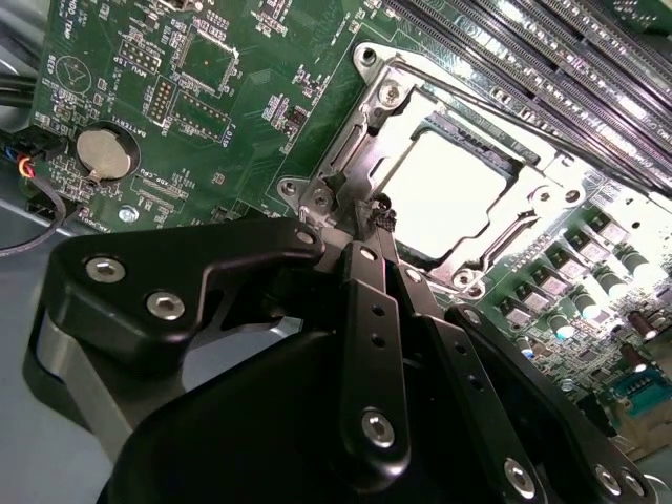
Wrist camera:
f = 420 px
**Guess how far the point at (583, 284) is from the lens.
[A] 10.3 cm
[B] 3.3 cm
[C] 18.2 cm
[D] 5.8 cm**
C

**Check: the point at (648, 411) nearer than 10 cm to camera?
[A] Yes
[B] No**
B

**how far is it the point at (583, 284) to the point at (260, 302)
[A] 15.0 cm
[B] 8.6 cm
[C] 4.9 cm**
A

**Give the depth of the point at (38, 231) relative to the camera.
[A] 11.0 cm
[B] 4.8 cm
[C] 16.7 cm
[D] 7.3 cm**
C

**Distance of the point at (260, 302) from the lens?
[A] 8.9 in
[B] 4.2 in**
B

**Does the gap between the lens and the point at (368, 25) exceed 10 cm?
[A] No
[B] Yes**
B

